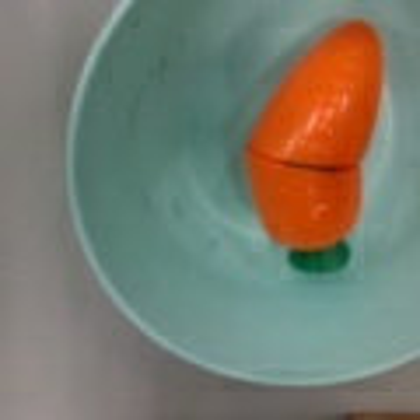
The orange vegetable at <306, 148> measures 0.03 meters across.
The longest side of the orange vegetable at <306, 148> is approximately 0.06 meters.
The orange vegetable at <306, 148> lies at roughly 0.15 meters from the camera.
